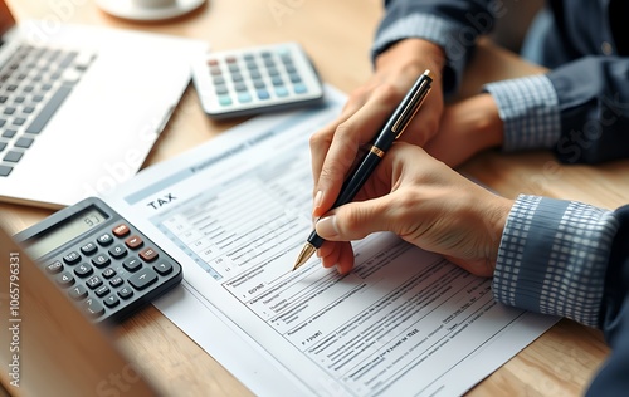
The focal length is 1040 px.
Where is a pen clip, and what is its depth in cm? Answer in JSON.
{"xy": [410, 109], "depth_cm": 66.1}
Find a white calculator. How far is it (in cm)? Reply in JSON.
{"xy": [256, 81], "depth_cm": 76.1}
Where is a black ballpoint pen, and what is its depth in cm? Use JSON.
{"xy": [374, 153], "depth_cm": 64.7}
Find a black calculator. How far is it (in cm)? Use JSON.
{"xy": [100, 260], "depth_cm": 61.2}
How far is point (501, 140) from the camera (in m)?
0.716
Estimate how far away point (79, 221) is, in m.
0.643
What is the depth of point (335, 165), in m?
0.644
